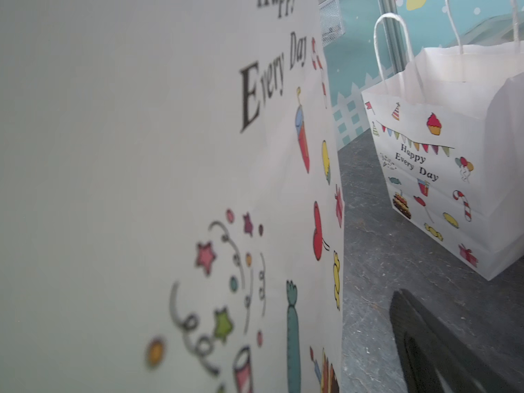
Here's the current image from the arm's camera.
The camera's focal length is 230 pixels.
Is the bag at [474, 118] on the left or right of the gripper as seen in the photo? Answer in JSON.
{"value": "right"}
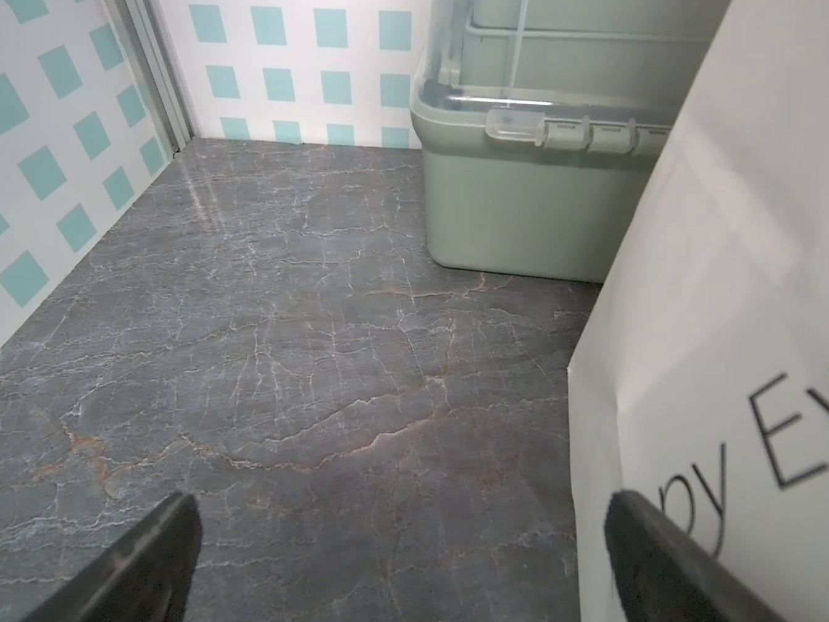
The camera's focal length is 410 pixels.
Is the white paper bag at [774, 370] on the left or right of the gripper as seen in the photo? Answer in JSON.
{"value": "right"}
